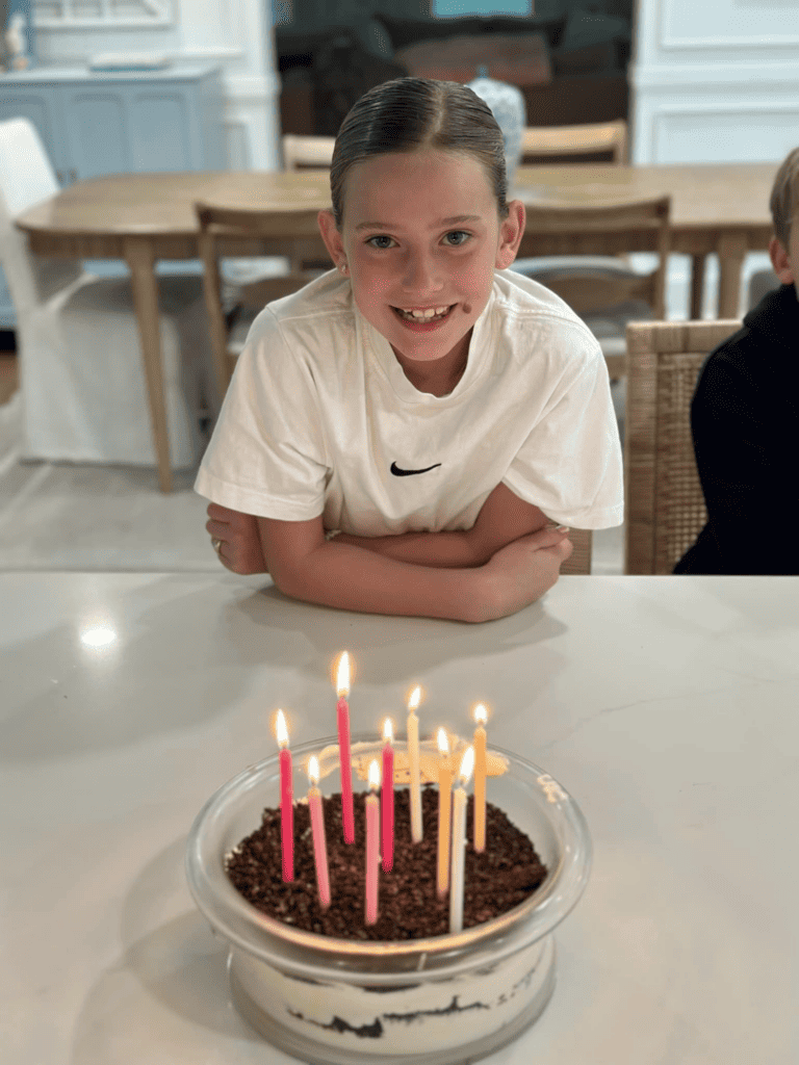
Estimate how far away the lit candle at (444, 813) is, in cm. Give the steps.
Endpoints: (444, 728), (443, 897)
Physical span ≈ 9.1 cm
Span in the image = √((444 - 443)² + (897 - 728)²) = 169 px
Focal length ≈ 1060 px
Distance from the camera = focal length · physical span / span in the image = 1060 · 9.1 / 169 = 57.1 cm
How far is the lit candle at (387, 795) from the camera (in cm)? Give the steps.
Endpoints: (387, 718), (387, 871)
Physical span ≈ 8.3 cm
Span in the image = 871 - 718 = 153 px
Distance from the camera = focal length · physical span / span in the image = 1060 · 8.3 / 153 = 57.5 cm
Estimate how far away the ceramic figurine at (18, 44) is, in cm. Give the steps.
Endpoints: (15, 11), (17, 70)
Physical span ≈ 24.3 cm
Span in the image = √((17 - 15)² + (70 - 11)²) = 59 px
Distance from the camera = focal length · physical span / span in the image = 1060 · 24.3 / 59 = 436.6 cm
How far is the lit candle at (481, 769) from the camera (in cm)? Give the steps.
Endpoints: (481, 703), (481, 851)
Physical span ≈ 8.2 cm
Span in the image = 851 - 703 = 148 px
Distance from the camera = focal length · physical span / span in the image = 1060 · 8.2 / 148 = 58.7 cm
